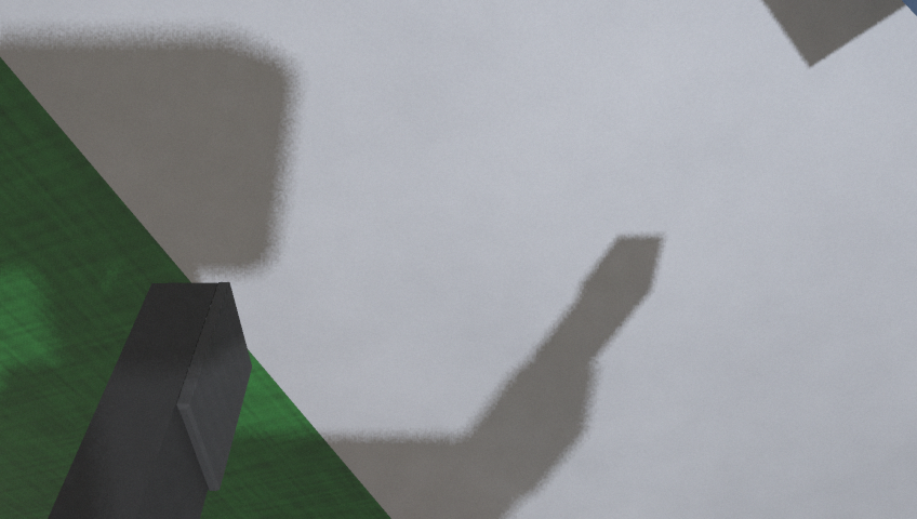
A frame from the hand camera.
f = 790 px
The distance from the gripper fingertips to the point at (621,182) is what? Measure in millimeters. approx. 91 millimeters
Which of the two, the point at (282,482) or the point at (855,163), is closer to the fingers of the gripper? the point at (855,163)
